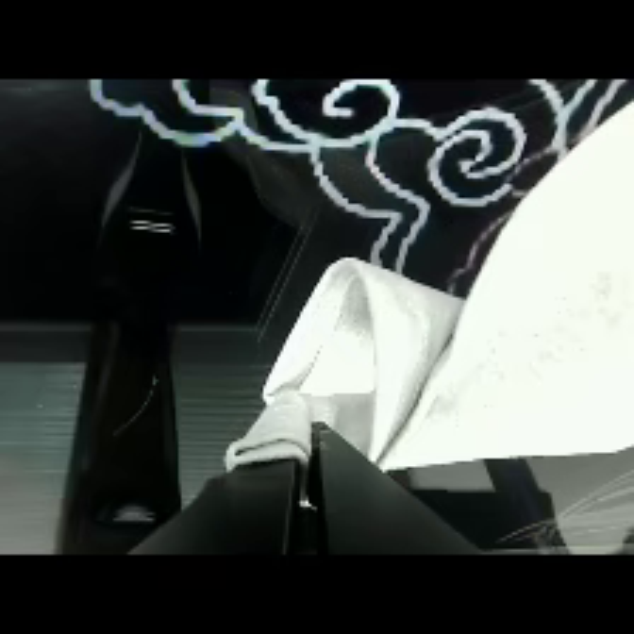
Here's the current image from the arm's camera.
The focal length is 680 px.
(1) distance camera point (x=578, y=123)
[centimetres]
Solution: 22.1
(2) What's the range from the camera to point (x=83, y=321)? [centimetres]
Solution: 24.9
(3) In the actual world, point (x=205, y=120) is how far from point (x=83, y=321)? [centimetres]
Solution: 8.9
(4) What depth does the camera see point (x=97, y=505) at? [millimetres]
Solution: 315
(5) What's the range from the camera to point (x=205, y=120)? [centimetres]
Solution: 20.7
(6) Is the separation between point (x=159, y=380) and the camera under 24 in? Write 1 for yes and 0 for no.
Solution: 1
